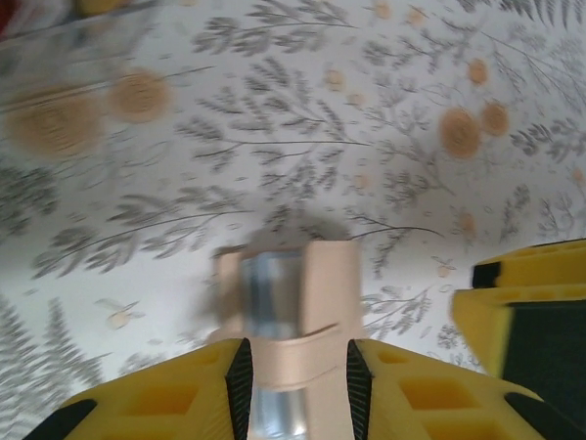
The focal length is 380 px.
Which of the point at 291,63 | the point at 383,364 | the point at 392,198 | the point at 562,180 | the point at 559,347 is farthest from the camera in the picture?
the point at 562,180

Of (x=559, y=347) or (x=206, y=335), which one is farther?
(x=206, y=335)

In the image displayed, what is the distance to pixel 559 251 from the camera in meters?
0.19

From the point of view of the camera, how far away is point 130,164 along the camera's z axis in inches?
7.75

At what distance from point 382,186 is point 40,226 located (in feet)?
0.64

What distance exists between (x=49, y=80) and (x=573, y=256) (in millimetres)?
274

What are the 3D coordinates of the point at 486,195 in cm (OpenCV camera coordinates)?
(14.7, -1.9, 28.8)

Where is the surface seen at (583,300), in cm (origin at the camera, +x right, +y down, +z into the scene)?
(10.4, 2.9, 13.6)

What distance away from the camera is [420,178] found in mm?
266

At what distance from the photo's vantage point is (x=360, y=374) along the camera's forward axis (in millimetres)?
79

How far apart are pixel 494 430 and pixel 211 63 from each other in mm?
215

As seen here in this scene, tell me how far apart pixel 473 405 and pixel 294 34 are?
0.756 feet

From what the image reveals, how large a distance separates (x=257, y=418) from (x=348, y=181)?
0.15 m

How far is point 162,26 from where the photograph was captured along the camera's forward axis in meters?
0.21

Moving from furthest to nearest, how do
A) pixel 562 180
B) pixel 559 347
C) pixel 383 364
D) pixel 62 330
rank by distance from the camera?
pixel 562 180 > pixel 62 330 > pixel 559 347 > pixel 383 364

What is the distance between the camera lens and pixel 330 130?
24.2 centimetres

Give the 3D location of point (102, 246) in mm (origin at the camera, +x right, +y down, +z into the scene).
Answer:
(-95, 13, 189)

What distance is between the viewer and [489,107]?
0.971 feet

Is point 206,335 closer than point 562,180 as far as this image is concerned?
Yes

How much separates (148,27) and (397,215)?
7.39 inches

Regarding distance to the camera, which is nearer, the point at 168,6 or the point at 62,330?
the point at 62,330

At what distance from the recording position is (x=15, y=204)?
177 mm

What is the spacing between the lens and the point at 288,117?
23.1cm
